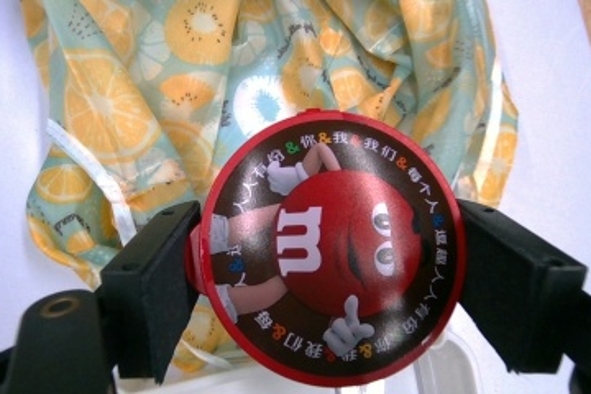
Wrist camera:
The estimated depth of the round red tin at (x=332, y=265) from the camera is 8.1 centimetres.
The width across the round red tin at (x=332, y=265) works out to 6.2 centimetres.
